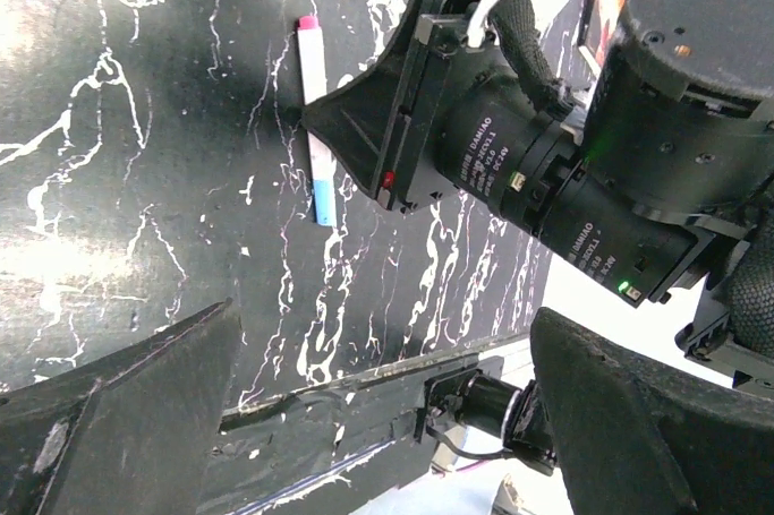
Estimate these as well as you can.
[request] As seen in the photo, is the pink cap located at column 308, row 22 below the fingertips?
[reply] No.
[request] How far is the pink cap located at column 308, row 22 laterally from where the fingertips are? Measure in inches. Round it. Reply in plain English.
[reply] Lining my fingers up with the pink cap located at column 308, row 22 takes a sideways move of 2 in left.
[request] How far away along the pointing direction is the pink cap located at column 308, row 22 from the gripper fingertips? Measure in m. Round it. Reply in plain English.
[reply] To be level with the pink cap located at column 308, row 22, the gripper must still advance 0.19 m.
